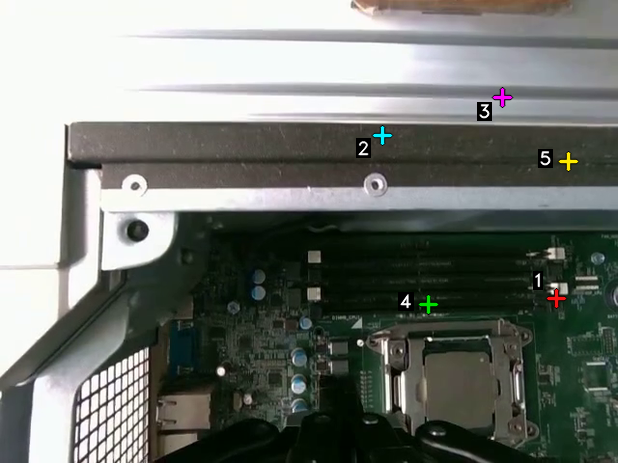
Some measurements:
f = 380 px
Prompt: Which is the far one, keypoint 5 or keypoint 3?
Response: keypoint 3

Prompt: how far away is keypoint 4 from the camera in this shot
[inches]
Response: 9.0

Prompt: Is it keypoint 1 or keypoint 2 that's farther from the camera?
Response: keypoint 1

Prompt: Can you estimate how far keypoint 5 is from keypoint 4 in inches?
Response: 6.1

